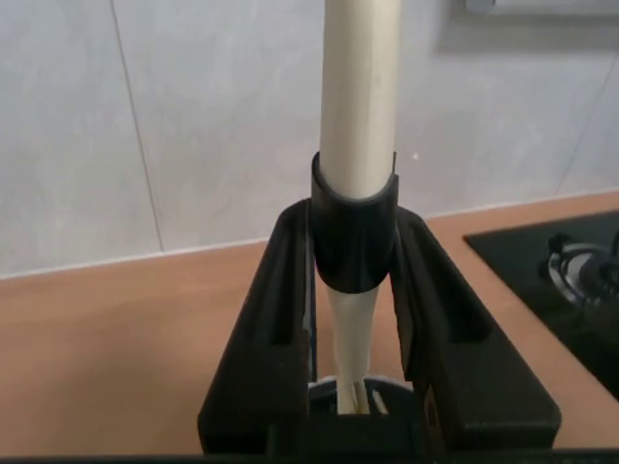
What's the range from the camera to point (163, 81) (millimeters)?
535

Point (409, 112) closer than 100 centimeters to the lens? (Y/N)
Y

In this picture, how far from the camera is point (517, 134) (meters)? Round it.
0.78

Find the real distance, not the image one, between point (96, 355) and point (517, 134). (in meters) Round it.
0.78

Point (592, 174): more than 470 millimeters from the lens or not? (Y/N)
Y

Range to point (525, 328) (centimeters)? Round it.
59

